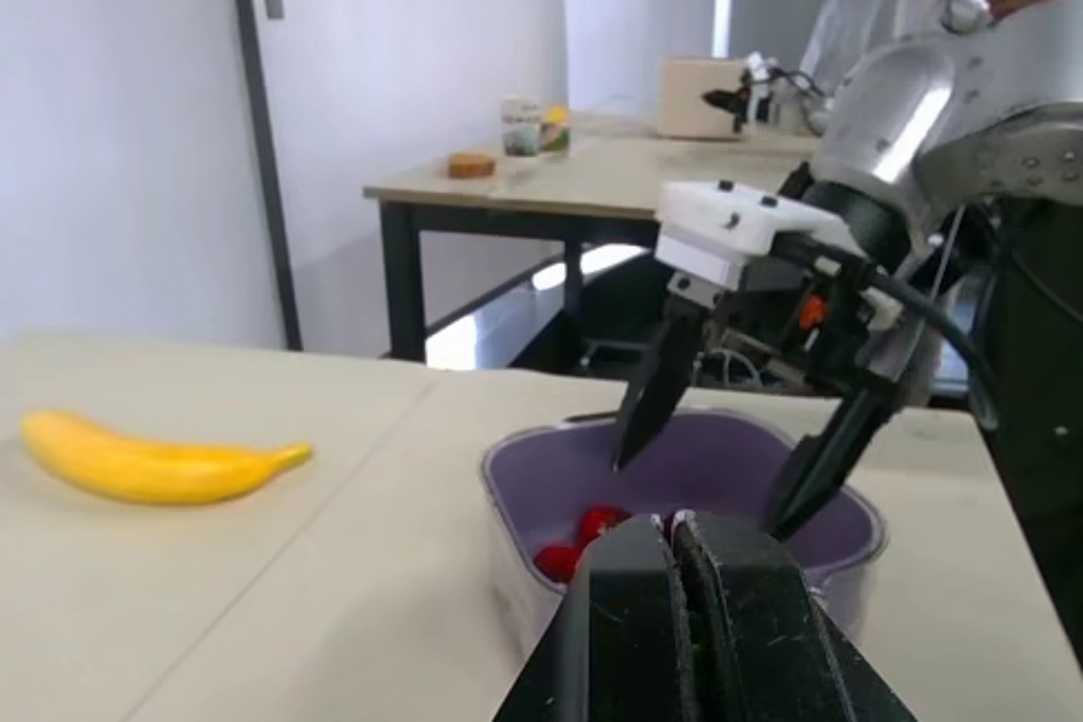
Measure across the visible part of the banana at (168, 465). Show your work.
True span ≈ 14.7 cm
Edges: (29, 447), (268, 479)
Span in pixels = √((268 − 29)² + (479 − 447)²) = 241 px
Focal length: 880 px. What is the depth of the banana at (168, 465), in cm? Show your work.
Depth = focal length × true span / span in pixels = 880 × 14.7 / 241 = 53.7 cm
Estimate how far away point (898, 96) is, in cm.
31.1
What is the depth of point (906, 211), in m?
0.31
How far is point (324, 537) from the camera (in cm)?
46.9
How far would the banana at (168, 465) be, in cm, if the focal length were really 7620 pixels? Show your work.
Depth = focal length × true span / span in pixels = 7620 × 14.7 / 241 = 464.8 cm
